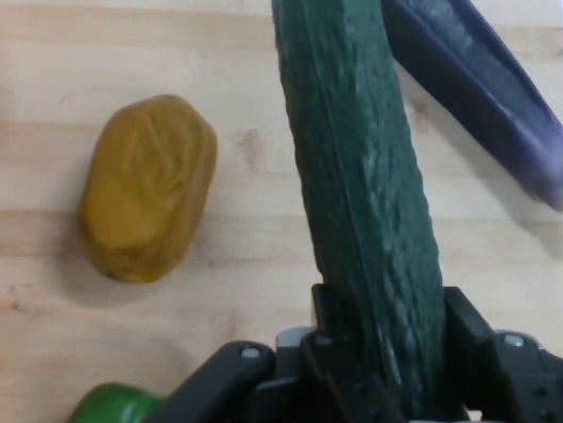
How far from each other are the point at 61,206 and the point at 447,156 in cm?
20.4

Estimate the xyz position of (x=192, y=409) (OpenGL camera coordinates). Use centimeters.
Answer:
(-1.5, -3.3, -11.0)

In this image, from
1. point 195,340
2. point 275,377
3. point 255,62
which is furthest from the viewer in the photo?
point 255,62

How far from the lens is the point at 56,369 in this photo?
0.30m

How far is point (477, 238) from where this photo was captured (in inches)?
13.49

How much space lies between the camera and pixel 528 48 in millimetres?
378

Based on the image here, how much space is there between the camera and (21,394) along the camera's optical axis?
0.30 metres

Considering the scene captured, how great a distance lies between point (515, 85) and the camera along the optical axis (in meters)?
0.34

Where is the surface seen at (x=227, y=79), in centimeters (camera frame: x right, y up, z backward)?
(-2.9, 7.2, -35.2)

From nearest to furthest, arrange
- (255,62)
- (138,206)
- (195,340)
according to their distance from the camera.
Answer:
(138,206) → (195,340) → (255,62)

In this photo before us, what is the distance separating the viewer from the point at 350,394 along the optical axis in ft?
0.36

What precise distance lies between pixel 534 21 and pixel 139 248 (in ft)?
0.88

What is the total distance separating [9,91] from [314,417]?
0.28m

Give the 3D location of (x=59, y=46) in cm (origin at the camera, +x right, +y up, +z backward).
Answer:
(-11.9, 8.8, -34.8)

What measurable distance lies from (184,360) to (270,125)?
0.423ft

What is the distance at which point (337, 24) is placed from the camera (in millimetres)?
156

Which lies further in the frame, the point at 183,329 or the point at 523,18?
the point at 523,18

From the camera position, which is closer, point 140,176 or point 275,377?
point 275,377

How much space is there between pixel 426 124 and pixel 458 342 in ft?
0.73

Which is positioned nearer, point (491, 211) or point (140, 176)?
point (140, 176)

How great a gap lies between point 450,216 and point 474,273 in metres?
0.03

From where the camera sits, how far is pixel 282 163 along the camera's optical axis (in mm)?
341

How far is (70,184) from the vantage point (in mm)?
328
